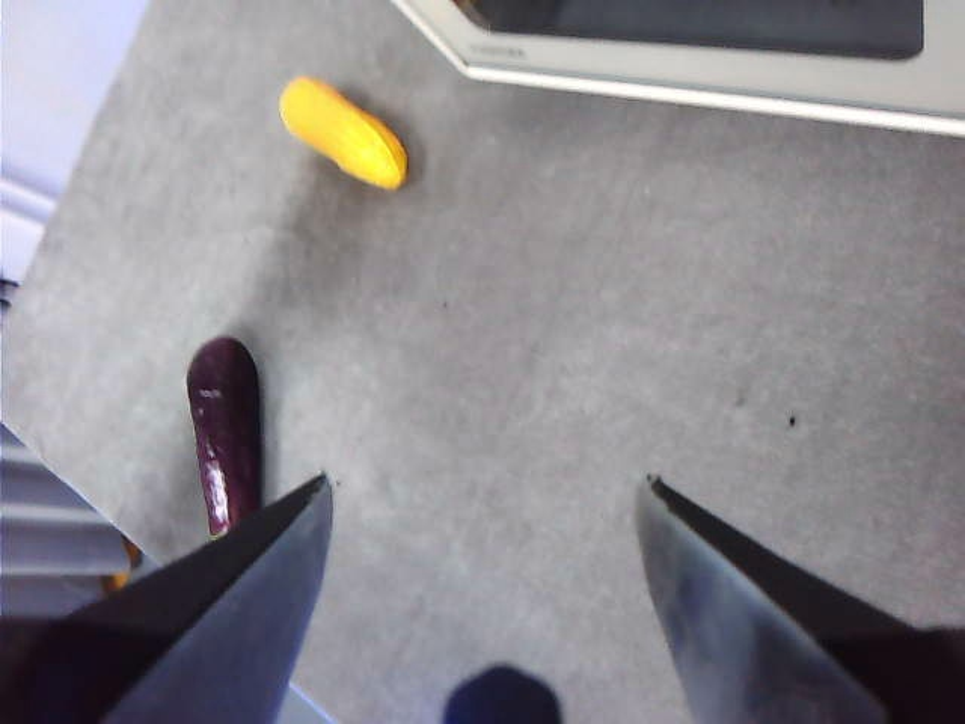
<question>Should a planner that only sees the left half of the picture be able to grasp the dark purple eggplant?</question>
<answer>yes</answer>
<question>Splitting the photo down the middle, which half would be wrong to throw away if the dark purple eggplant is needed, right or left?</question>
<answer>left</answer>
